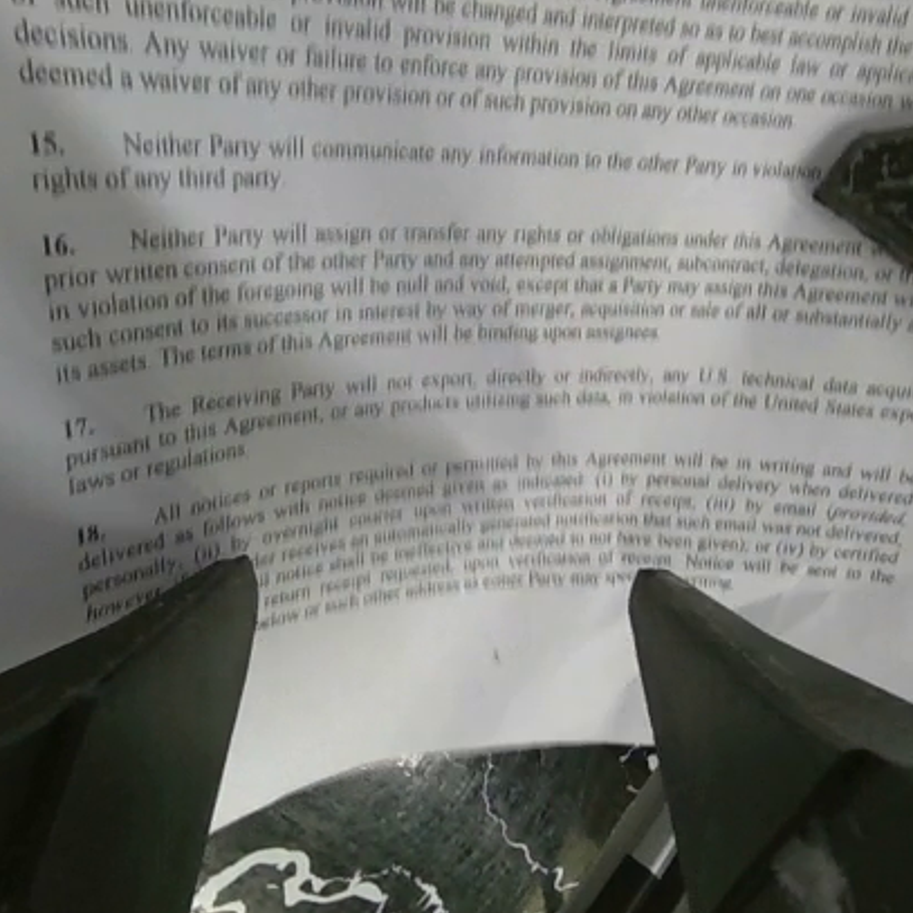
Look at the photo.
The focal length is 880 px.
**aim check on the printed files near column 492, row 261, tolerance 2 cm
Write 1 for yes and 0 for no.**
0

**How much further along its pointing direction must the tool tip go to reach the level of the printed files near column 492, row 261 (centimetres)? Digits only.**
4.4

